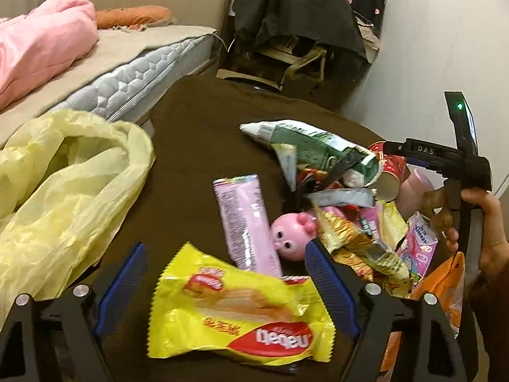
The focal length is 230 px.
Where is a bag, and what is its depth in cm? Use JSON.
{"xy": [41, 211], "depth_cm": 14.1}
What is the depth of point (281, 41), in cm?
95.4
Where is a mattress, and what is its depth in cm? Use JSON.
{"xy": [125, 93], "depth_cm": 42.7}
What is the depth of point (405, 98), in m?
0.73
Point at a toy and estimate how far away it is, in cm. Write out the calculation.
Position in the image: (292, 230)
Edge pixels: (271, 236), (316, 236)
Span in pixels = 316 - 271 = 45 px
Actual span ≈ 3.3 cm
Depth = focal length * actual span / span in pixels = 230 * 3.3 / 45 = 16.9 cm
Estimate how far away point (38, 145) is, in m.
0.17
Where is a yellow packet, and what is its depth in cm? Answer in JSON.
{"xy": [208, 304], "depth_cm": 11.7}
